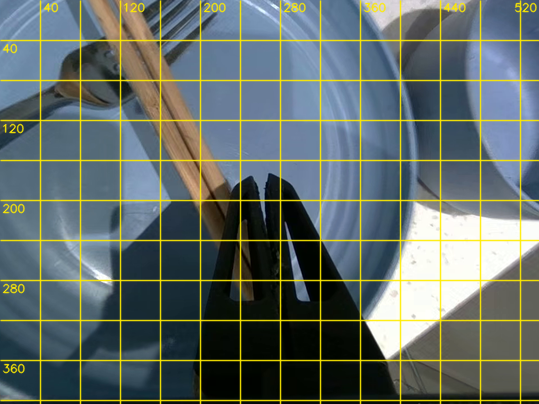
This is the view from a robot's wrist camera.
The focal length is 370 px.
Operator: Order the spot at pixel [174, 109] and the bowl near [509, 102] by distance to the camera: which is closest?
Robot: spot at pixel [174, 109]
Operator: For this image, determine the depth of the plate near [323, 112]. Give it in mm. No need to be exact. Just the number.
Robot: 179
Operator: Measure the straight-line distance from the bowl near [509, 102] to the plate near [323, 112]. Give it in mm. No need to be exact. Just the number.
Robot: 117
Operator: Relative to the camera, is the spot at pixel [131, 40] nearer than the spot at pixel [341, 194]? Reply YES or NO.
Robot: YES
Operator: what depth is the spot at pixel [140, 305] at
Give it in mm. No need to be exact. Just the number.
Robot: 148
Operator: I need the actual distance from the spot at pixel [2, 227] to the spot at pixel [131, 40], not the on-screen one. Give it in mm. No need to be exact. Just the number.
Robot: 87
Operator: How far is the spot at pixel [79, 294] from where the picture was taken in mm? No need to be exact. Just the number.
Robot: 139
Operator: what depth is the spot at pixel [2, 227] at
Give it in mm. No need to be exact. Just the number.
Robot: 128
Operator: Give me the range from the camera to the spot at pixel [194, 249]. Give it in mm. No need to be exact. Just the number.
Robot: 156
